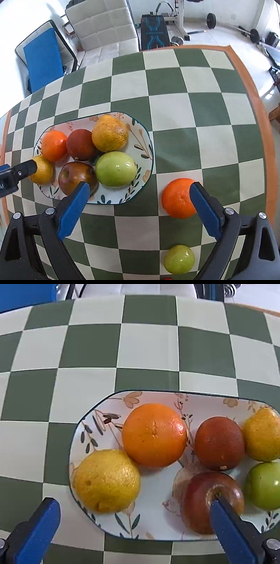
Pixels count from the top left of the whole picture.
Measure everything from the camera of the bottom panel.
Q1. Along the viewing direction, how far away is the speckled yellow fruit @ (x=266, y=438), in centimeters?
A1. 18.5 cm

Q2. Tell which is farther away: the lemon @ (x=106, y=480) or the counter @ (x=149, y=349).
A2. the counter

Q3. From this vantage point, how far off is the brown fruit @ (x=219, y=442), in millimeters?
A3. 187 mm

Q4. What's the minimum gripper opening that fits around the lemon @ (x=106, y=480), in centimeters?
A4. 6.3 cm

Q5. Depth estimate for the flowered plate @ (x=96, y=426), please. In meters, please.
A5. 0.230 m

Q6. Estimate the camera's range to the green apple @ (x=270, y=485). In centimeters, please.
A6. 18.0 cm

